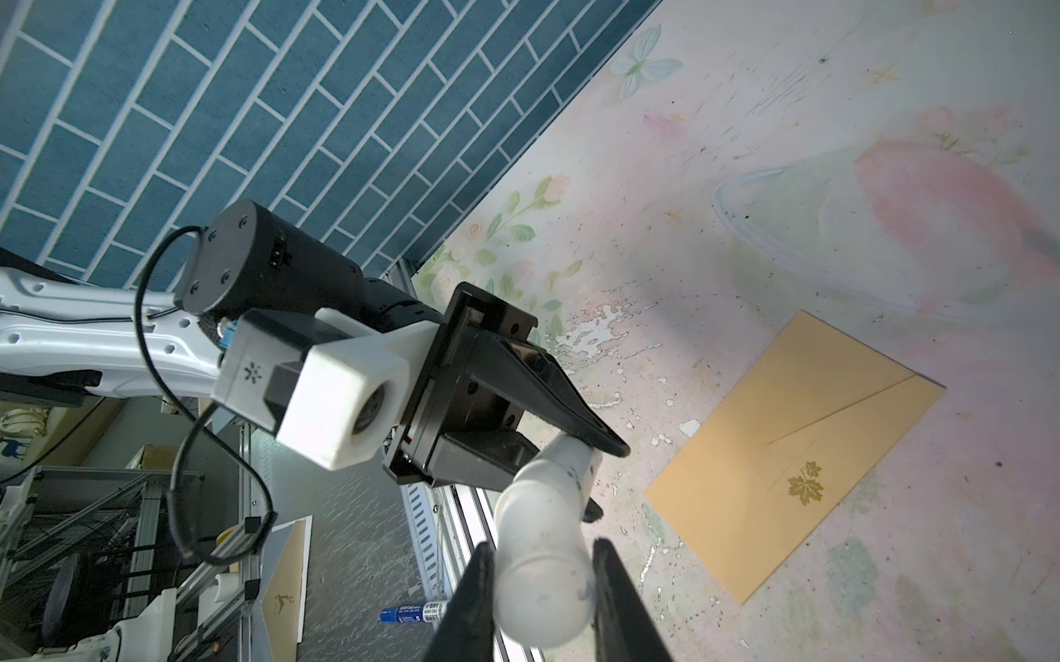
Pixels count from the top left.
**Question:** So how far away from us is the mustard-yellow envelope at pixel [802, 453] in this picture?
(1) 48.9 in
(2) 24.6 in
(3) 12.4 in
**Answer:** 3

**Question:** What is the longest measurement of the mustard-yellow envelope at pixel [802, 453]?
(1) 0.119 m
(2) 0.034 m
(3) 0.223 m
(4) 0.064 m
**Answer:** 3

